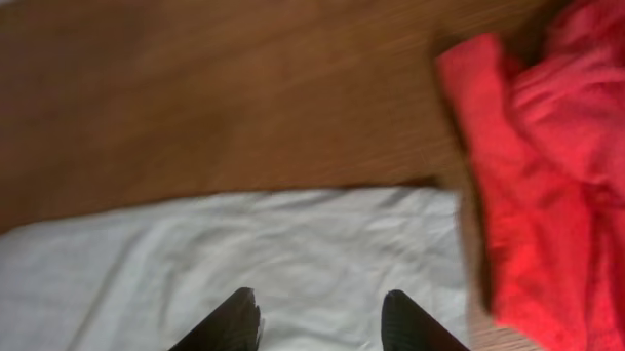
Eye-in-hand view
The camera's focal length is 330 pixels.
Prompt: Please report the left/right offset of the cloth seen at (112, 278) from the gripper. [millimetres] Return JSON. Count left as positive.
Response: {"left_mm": 158}

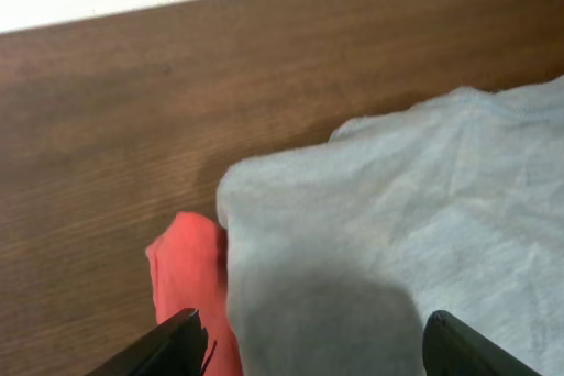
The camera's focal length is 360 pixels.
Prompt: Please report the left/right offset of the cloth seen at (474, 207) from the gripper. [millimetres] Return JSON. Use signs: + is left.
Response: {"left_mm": -57}

